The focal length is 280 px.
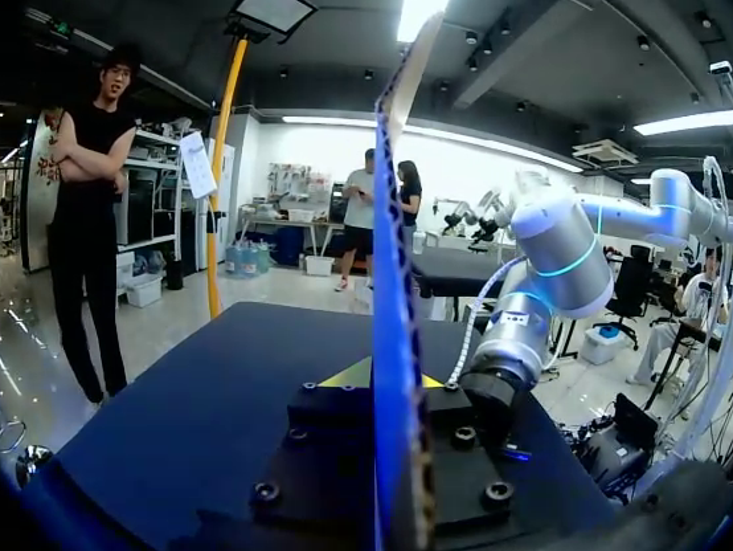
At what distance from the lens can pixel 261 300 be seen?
280.9 cm

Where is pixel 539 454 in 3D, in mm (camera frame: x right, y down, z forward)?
(228, 251, 268)

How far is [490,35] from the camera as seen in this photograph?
6.820ft

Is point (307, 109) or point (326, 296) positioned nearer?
point (326, 296)

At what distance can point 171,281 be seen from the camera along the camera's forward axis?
8.823ft

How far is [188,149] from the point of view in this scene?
786mm

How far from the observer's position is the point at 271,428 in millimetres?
319

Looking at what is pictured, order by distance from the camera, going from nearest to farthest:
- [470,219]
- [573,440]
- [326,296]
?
[573,440] → [470,219] → [326,296]

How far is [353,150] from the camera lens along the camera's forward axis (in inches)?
179.18

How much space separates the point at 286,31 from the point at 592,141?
5.462 m

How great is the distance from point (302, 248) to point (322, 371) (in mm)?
4121

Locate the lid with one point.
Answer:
(393, 280)

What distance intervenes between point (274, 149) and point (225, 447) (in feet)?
16.982

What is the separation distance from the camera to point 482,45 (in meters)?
2.289

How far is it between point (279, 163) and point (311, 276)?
88.45 inches

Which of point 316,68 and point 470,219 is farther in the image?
point 316,68

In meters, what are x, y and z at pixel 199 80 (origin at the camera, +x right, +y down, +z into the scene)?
(-2.659, -2.928, 2.938)

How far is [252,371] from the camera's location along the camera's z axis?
44.1cm
